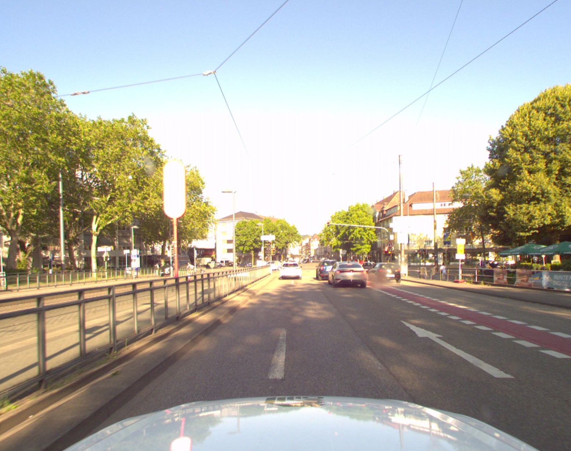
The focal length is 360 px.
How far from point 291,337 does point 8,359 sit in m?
4.56

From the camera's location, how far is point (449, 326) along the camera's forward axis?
8.07m

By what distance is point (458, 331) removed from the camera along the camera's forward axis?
7.43 metres

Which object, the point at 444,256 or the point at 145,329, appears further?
the point at 444,256

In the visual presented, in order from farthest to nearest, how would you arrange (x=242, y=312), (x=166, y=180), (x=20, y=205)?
(x=20, y=205), (x=242, y=312), (x=166, y=180)

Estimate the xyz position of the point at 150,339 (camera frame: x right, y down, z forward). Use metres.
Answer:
(-2.28, 1.91, 5.89)

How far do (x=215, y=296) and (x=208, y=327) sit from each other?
386cm

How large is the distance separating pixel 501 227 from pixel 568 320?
33.9 metres

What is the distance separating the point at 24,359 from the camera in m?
4.70

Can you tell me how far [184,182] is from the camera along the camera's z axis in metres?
8.81

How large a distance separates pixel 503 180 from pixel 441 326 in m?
35.6

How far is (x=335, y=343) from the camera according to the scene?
6.51 m

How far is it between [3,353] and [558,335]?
9805mm

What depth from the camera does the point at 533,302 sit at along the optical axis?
12.7 m

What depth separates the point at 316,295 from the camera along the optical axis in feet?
52.0

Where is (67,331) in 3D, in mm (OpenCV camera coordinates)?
(-4099, 1981, 6627)

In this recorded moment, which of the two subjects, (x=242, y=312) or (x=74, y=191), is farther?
(x=74, y=191)

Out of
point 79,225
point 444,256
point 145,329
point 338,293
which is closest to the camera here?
point 145,329

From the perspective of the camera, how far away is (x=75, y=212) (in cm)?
5158

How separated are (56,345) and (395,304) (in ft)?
33.4

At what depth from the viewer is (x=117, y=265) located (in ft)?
233

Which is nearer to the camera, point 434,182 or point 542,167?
point 542,167

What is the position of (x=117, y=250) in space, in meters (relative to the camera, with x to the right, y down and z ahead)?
(-33.41, 5.16, 71.32)
